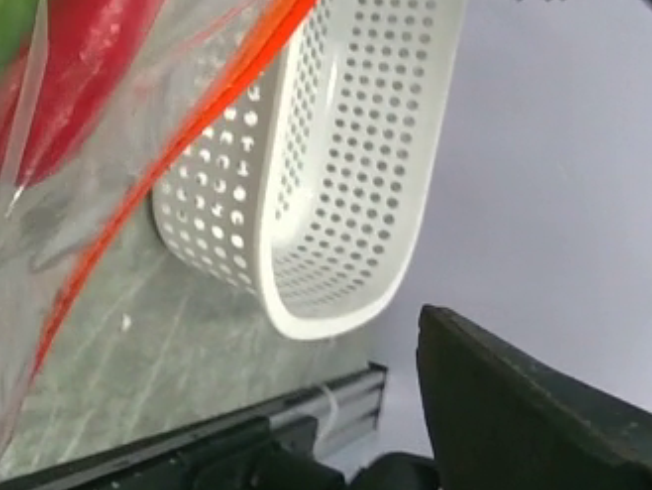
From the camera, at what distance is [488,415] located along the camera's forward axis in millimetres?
115

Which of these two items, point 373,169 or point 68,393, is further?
point 373,169

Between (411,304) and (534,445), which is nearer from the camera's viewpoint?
(534,445)

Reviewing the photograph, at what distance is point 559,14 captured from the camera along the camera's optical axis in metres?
0.782

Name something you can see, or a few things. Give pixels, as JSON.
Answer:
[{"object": "red pepper", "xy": [98, 4]}]

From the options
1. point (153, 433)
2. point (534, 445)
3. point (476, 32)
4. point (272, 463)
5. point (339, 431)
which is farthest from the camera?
point (476, 32)

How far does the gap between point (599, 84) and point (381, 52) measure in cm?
30.8

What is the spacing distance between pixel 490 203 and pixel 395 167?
28.1cm

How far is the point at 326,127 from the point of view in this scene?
568 millimetres

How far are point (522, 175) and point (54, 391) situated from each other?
56.0cm

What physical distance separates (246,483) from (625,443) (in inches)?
20.04

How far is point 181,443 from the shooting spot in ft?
1.620

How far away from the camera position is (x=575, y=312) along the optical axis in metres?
0.787

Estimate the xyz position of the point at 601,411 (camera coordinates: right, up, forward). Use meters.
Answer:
(0.033, -0.020, 0.100)

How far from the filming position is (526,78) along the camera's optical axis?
0.798 meters

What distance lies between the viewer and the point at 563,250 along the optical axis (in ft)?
2.594

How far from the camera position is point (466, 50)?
2.688 feet

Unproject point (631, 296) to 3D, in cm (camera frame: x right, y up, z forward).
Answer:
(28.3, -4.8, 76.9)
